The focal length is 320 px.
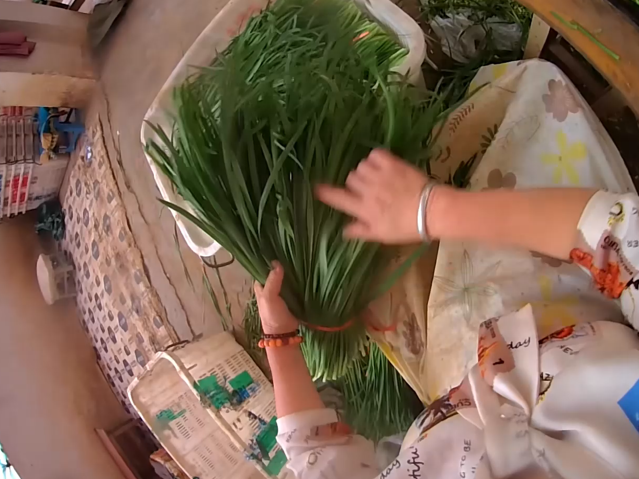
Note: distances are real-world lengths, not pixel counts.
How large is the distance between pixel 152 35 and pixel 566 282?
6.372ft

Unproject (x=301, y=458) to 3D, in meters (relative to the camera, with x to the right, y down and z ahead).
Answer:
(-0.028, 0.263, 0.323)

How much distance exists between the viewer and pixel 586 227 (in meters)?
0.188

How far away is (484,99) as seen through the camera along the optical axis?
35.9 cm

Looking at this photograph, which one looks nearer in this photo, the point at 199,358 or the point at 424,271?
the point at 424,271

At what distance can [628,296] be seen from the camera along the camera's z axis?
5.81 inches

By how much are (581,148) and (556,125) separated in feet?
0.154

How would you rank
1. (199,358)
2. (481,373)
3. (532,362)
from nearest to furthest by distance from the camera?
(532,362)
(481,373)
(199,358)

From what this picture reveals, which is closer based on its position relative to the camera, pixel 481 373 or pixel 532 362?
pixel 532 362

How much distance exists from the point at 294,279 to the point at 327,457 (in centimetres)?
22.3

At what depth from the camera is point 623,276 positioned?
154 mm

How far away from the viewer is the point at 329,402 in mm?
1015

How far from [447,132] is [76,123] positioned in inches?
99.18

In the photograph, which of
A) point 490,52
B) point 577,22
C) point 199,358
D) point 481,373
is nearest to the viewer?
point 481,373

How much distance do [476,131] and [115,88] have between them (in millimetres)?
1992

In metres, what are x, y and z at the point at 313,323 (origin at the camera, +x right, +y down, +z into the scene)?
(-0.010, 0.115, 0.431)

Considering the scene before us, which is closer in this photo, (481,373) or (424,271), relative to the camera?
(481,373)

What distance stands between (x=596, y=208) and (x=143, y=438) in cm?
289.1

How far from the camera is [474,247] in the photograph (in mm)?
368

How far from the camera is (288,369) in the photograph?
0.391 metres

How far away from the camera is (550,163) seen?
29.9cm

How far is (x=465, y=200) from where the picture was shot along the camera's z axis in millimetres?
266

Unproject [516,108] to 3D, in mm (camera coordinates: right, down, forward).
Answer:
(246, -171, 328)
